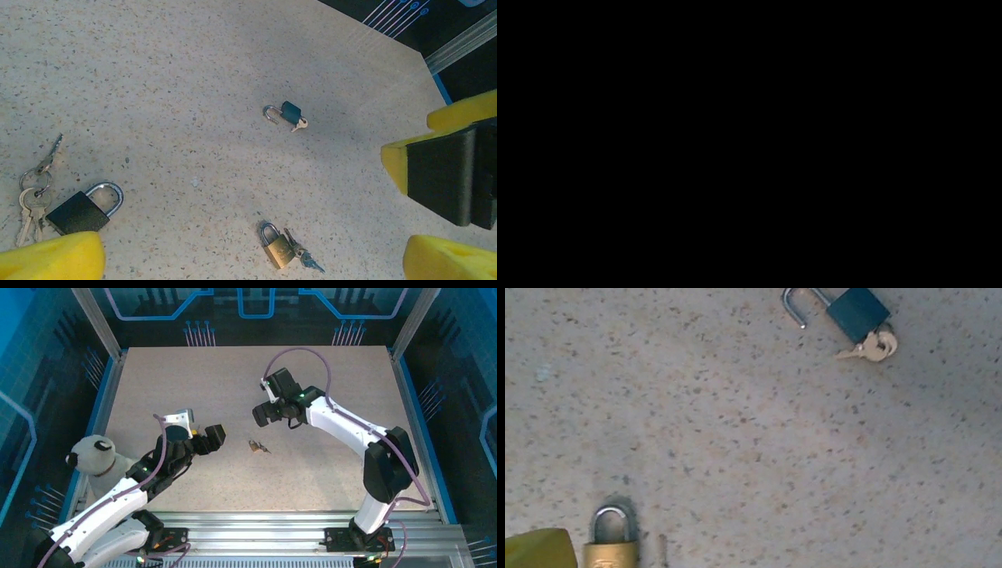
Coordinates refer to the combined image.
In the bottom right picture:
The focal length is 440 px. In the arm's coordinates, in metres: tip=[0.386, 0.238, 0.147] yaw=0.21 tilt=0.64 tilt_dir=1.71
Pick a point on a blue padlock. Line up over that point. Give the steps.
Blue padlock: at (847, 314)
Where the gripper would land: (780, 502)
Gap right in the image ≈ 0.036 m
Gap up in the image ≈ 0.097 m
Image right, in the arm's axes = (cos(yaw), sin(yaw)) = (cos(0.21), sin(0.21)) = (0.978, 0.208)
Image up, in the arm's axes = (-sin(yaw), cos(yaw)) = (-0.208, 0.978)
Move = gap right × image right + gap up × image up = 0.036 × (0.978, 0.208) + 0.097 × (-0.208, 0.978) = (0.015, 0.102) m
Target = tip + move = (0.386, 0.238) + (0.015, 0.102) = (0.401, 0.340) m
Distance to move = √(0.015² + 0.102²) = 0.103 m
Lined up before the move (within 0.02 m)? 0.103 ≥ 0.02, so no
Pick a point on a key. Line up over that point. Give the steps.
Key: at (874, 346)
Where the gripper would land: (780, 502)
Gap right in the image ≈ 0.051 m
Gap up in the image ≈ 0.080 m
Image right, in the arm's axes = (cos(yaw), sin(yaw)) = (cos(0.21), sin(0.21)) = (0.978, 0.208)
Image up, in the arm's axes = (-sin(yaw), cos(yaw)) = (-0.208, 0.978)
Move = gap right × image right + gap up × image up = 0.051 × (0.978, 0.208) + 0.080 × (-0.208, 0.978) = (0.033, 0.089) m
Target = tip + move = (0.386, 0.238) + (0.033, 0.089) = (0.419, 0.327) m
Distance to move = √(0.033² + 0.089²) = 0.095 m
Lined up before the move (within 0.02 m)? 0.095 ≥ 0.02, so no
